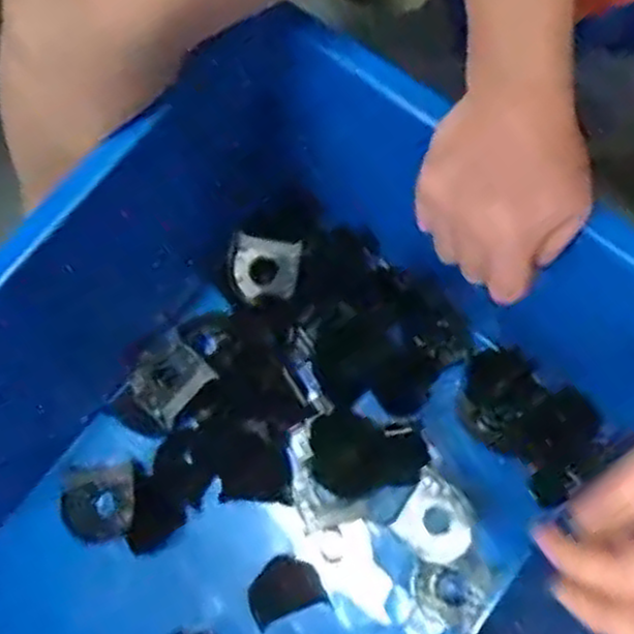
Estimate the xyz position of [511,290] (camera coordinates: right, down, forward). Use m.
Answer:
(0.110, -0.015, 0.434)

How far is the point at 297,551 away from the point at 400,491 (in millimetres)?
102

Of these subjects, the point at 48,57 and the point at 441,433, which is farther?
the point at 441,433

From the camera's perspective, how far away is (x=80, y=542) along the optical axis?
2.174ft

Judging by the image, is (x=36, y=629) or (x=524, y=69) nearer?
(x=524, y=69)

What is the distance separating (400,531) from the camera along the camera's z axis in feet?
2.158

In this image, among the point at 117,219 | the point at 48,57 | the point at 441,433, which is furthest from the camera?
the point at 441,433

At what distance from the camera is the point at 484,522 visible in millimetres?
661

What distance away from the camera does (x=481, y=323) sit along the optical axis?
0.705 m

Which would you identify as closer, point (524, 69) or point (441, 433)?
point (524, 69)

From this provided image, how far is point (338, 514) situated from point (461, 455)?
11.9 centimetres

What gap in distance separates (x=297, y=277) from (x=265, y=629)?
0.980 feet

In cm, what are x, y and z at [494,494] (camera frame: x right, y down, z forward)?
(15.2, 15.2, 66.4)

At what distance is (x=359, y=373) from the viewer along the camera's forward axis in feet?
2.288

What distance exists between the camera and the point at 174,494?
0.675 meters

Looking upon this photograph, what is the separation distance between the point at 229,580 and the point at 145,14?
473mm

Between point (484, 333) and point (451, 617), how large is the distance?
244 mm

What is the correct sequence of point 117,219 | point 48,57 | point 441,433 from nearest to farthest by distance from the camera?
point 48,57 < point 117,219 < point 441,433

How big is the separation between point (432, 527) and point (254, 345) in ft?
0.716

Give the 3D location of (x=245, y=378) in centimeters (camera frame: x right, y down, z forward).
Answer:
(-6.3, 5.4, 68.5)

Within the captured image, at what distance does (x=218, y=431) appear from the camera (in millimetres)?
680

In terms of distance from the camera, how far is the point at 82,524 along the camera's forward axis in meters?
0.665

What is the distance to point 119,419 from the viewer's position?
0.667 m
